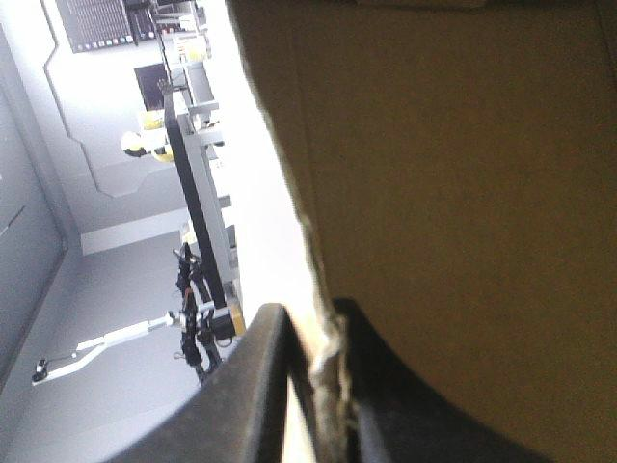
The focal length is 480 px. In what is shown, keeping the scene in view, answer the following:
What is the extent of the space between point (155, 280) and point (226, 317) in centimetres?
276.5

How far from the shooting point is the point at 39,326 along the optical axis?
4.144 meters

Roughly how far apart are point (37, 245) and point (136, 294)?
112.3 cm

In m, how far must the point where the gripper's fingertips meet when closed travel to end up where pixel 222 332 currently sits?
1.842

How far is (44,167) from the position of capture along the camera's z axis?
15.518 feet

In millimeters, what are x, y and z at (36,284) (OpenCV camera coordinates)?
(-2477, 705, 4447)

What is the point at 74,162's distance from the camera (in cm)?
481.5

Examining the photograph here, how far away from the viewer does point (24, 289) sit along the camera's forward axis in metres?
4.279

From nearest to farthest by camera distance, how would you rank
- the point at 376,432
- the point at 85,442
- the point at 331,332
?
the point at 376,432 → the point at 331,332 → the point at 85,442

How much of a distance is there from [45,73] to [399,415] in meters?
5.194

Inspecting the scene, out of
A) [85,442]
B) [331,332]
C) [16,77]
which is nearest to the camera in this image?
[331,332]

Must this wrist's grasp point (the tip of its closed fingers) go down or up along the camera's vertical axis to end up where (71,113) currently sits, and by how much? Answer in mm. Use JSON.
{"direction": "up", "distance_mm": 943}

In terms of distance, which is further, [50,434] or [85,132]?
[85,132]

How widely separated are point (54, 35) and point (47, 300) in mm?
2424

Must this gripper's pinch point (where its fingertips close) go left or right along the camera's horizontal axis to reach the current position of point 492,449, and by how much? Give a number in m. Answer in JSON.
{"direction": "right", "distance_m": 0.021}

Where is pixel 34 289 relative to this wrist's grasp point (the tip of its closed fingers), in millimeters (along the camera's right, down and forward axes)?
(-2479, 722, 4298)

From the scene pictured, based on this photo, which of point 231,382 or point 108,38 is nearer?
point 231,382

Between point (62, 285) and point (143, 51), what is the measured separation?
2.362m

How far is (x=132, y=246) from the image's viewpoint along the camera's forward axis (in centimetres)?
511.8

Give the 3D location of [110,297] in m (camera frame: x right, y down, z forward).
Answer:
(-1.775, 0.822, 4.391)

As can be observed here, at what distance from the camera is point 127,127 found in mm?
4800

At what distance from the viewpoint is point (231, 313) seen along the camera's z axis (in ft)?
6.174

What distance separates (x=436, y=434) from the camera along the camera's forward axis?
0.063 meters

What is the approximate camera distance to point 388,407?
71 millimetres

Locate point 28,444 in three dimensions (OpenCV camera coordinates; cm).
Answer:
(-187.4, 160.8, 326.5)

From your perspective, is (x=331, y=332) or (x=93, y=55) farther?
(x=93, y=55)

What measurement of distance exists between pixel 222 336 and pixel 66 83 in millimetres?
3704
